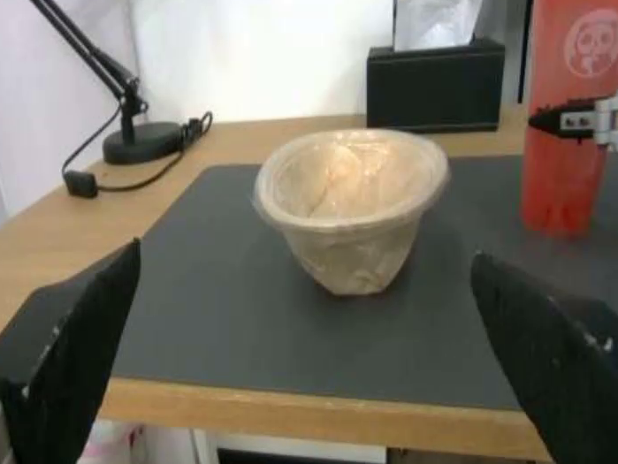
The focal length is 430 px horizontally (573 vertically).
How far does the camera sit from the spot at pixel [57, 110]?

919 millimeters.

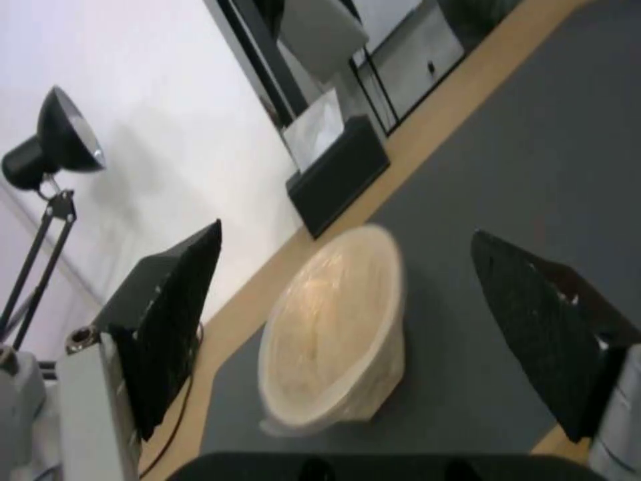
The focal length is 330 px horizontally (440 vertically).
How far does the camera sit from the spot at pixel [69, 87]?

678 millimeters.

